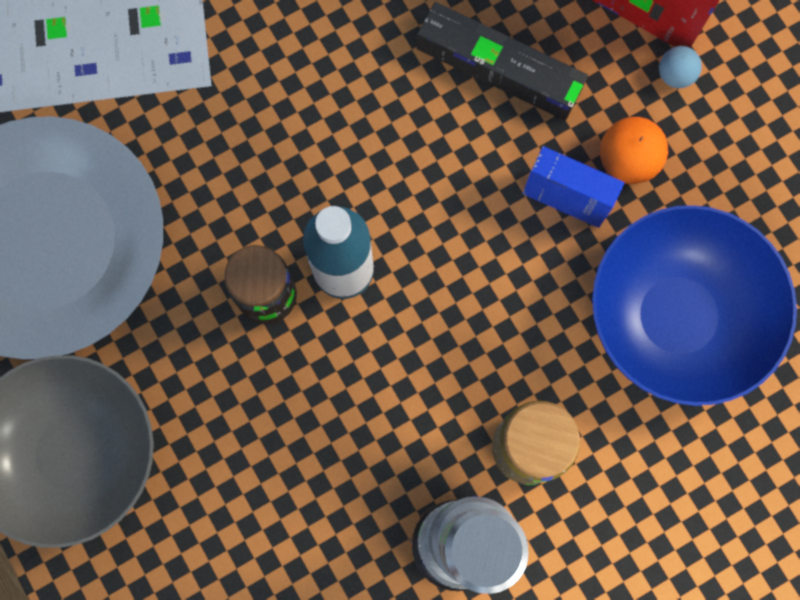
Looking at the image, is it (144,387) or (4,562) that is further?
(4,562)

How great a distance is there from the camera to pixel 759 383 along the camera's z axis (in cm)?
108.5

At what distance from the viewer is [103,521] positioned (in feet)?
3.60

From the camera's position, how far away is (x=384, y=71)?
1215 millimetres

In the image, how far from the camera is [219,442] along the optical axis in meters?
1.14

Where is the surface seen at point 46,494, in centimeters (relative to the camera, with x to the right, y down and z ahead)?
(-34.6, 19.0, 112.5)

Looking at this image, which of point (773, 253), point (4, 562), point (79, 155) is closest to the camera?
point (773, 253)

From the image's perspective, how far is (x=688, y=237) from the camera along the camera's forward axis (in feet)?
3.79

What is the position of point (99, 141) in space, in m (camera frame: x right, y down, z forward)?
(-0.308, -0.162, 1.180)

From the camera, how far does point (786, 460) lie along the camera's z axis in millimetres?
1136

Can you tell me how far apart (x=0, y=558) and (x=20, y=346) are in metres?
0.79

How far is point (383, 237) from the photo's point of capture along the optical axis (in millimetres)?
1180

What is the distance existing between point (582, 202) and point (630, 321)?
0.13 m

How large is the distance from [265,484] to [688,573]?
0.42m

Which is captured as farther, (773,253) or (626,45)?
(626,45)

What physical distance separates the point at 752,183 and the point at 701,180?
53 mm

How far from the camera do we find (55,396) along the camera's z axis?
113.8cm
